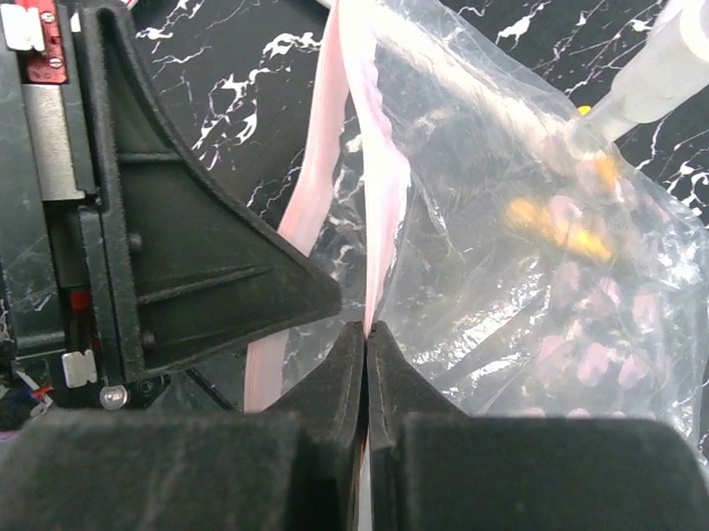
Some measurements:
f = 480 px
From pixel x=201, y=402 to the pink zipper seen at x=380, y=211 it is 27.7 centimeters.
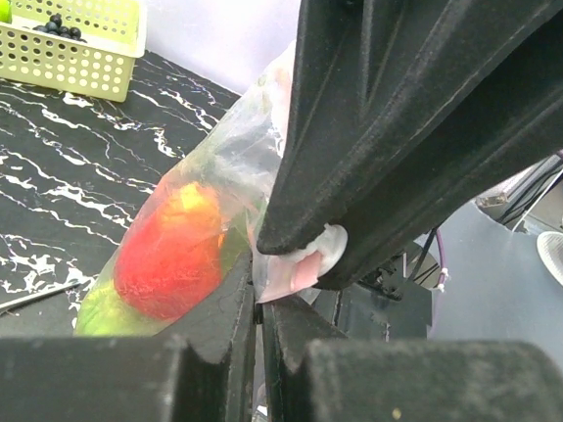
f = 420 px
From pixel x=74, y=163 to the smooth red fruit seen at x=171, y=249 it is 39.2 centimeters.
